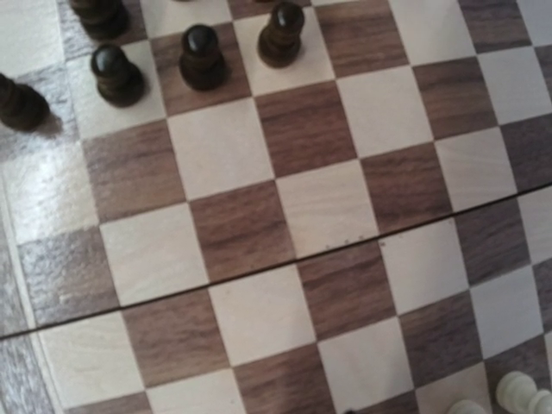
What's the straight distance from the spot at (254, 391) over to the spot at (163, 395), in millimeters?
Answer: 31 millimeters.
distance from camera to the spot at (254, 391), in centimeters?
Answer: 14.4 centimeters.
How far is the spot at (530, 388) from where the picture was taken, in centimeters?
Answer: 14.4 centimeters.
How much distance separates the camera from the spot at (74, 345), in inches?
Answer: 5.4 inches.
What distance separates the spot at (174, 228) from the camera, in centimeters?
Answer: 14.4 centimeters.
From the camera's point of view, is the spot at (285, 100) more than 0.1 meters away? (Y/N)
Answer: Y.
